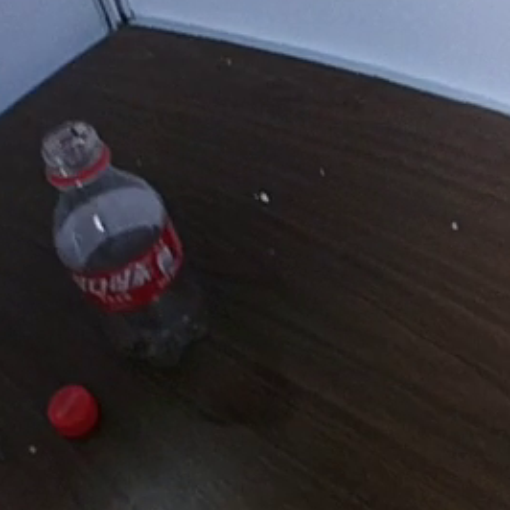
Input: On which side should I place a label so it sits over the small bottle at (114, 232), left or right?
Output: Left.
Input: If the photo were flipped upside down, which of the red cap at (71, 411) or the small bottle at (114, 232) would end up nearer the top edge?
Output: The red cap.
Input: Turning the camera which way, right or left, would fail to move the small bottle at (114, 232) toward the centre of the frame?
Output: Right.
